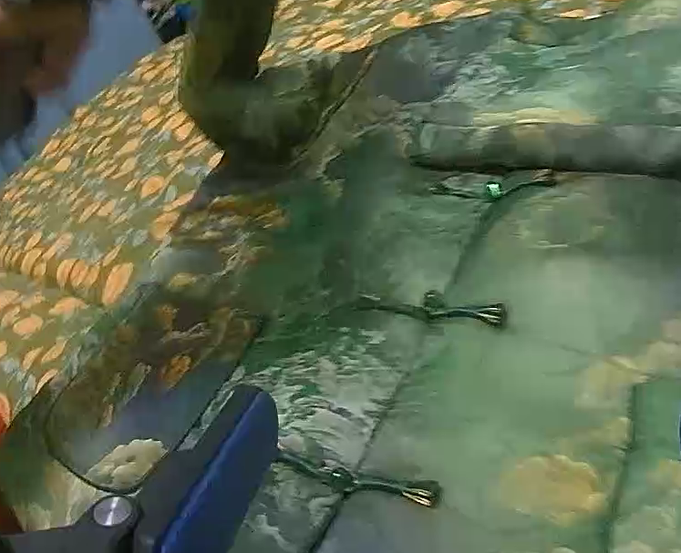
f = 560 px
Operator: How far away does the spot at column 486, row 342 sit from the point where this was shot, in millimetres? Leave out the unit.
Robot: 244
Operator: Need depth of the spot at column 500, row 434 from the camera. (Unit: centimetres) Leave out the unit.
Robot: 20.6
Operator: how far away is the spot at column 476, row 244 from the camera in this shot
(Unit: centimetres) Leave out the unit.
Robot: 29.5
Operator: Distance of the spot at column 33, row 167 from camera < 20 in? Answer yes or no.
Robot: No
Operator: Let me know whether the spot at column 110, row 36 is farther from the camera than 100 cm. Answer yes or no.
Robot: Yes
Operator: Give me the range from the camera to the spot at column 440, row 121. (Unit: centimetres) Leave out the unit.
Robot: 37.4
